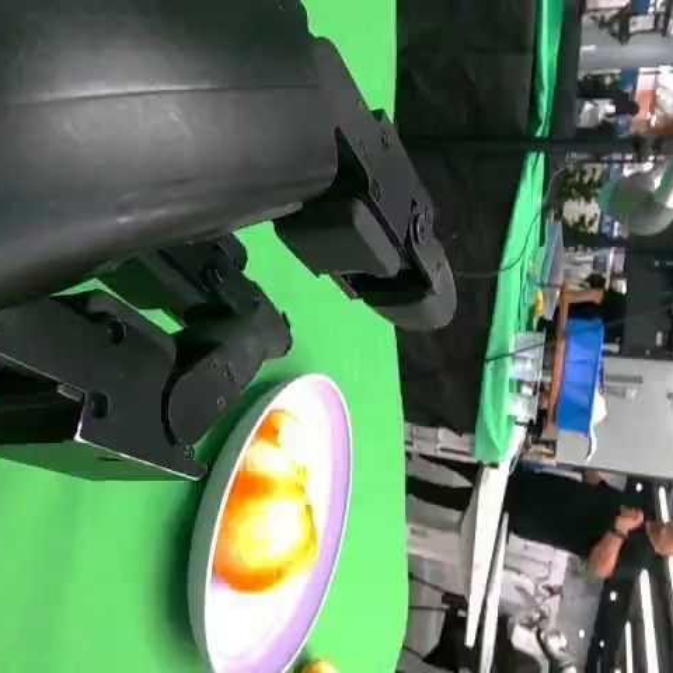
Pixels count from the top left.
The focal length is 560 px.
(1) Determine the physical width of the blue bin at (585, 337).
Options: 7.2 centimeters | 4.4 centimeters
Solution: 7.2 centimeters
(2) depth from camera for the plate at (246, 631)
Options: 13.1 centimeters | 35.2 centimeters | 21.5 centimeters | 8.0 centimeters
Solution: 35.2 centimeters
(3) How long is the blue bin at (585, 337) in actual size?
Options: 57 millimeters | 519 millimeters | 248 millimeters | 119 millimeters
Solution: 248 millimeters
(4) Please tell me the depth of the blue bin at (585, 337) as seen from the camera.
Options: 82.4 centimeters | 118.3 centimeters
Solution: 118.3 centimeters
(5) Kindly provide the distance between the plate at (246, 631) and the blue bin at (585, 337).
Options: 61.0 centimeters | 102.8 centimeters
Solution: 102.8 centimeters
